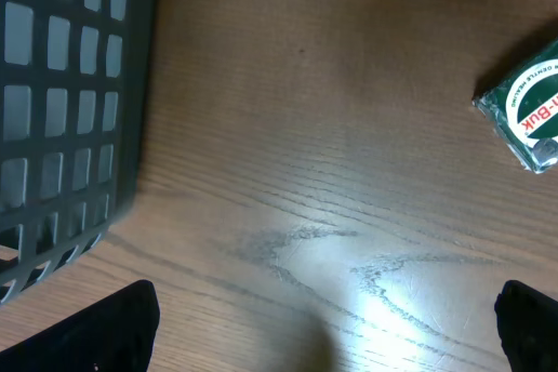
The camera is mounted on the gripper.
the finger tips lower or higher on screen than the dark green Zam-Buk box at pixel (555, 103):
Lower
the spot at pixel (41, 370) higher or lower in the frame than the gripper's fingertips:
Lower
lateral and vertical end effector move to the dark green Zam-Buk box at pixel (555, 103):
Right: 145 millimetres, up: 19 millimetres
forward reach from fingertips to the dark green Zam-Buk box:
145 millimetres
